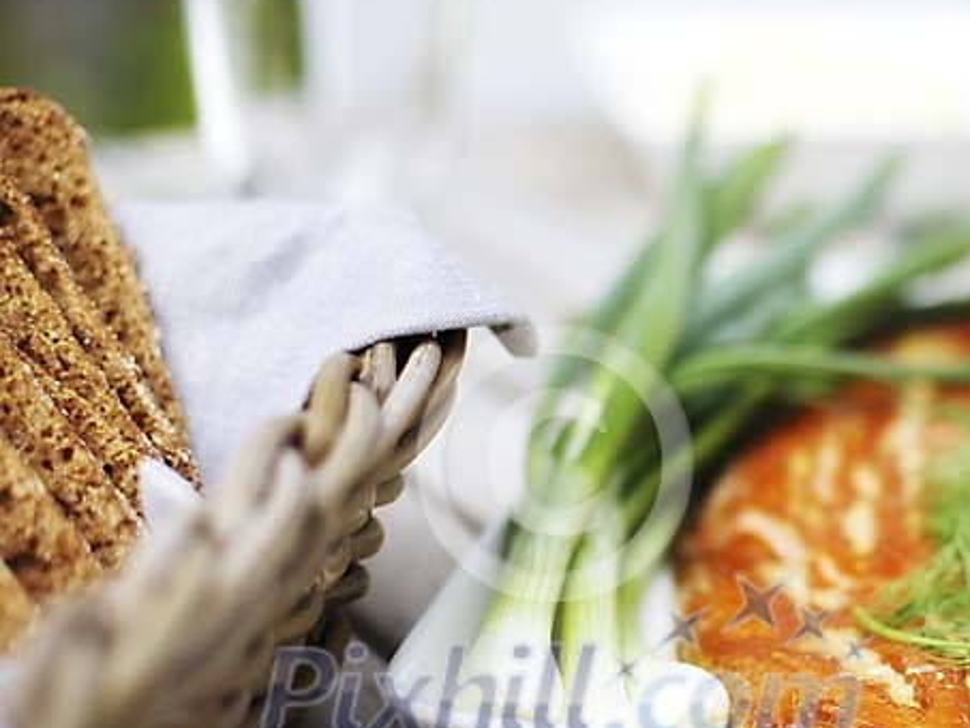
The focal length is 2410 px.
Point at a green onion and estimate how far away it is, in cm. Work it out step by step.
Location: (722, 397)
Edges: (495, 671), (889, 161)
Span in the image = √((889 - 495)² + (671 - 161)²) = 644 px
Real span ≈ 22.2 cm
Depth = focal length × real span / span in the image = 2410 × 22.2 / 644 = 83.1 cm
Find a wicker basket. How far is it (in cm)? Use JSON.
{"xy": [213, 626], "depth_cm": 53.8}
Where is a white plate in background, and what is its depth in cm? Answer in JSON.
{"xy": [844, 88], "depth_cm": 115.5}
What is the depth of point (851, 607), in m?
0.739
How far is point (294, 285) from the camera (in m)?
0.707
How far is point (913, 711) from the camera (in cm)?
67.7
